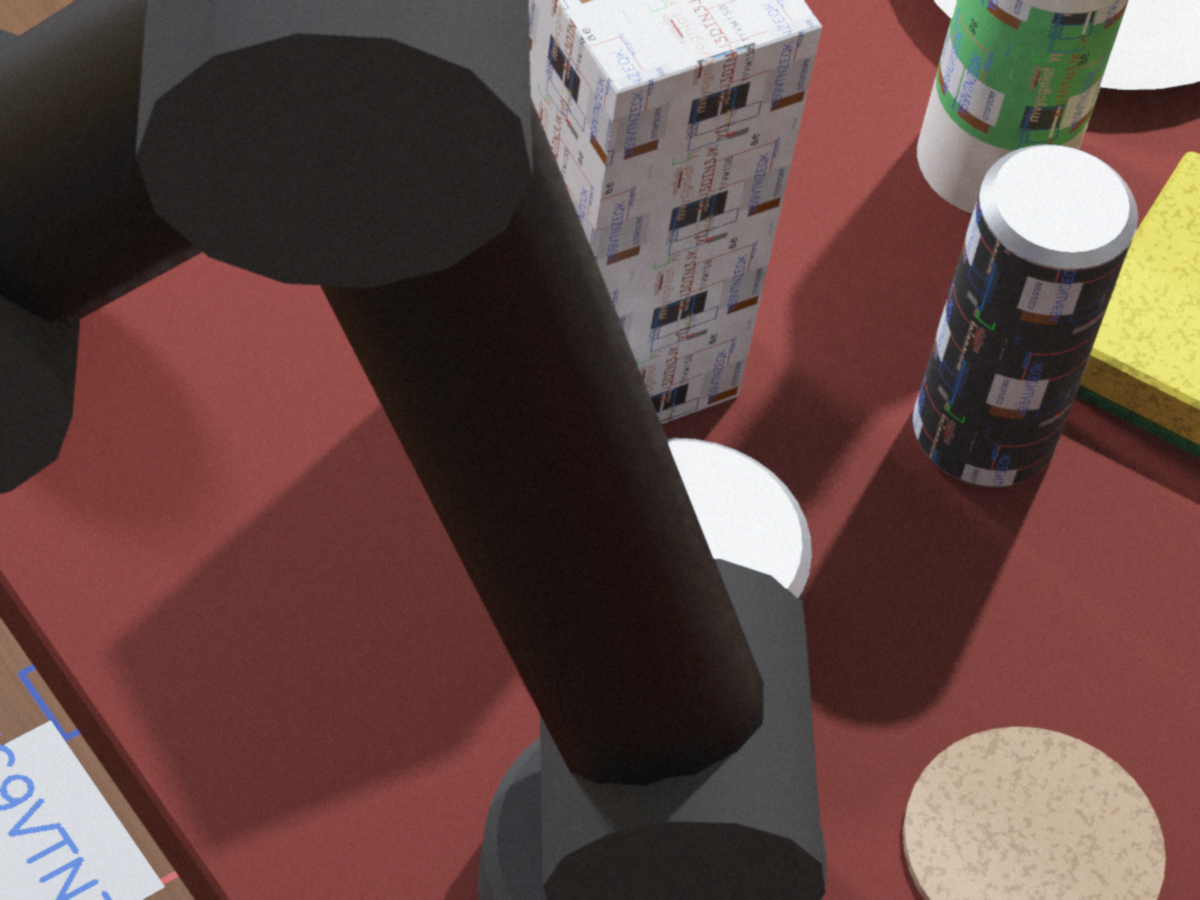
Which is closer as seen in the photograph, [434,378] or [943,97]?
[434,378]

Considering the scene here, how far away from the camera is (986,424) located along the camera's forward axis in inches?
45.20

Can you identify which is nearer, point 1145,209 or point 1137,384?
point 1137,384

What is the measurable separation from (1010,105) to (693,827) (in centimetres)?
37.3

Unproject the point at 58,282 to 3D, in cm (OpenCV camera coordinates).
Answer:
(-12.6, -3.9, 76.2)

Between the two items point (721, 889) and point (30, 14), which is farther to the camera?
point (30, 14)

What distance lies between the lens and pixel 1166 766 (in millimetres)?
1121

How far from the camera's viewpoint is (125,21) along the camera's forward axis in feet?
2.370

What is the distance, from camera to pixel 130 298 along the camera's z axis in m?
1.193

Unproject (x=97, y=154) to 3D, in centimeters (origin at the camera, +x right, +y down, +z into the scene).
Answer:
(-11.2, -6.6, 73.1)

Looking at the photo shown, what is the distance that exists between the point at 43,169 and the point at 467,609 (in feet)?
1.361

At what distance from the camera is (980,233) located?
109.0cm

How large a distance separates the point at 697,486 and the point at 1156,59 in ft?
0.992

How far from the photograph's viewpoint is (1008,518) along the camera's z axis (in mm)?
1175

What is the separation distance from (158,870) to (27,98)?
1.133m

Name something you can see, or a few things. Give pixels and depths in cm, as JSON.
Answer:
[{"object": "can", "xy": [1023, 313], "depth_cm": 109.7}]

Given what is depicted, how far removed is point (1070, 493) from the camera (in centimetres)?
118.4

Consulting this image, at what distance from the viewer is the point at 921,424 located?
117.9 centimetres
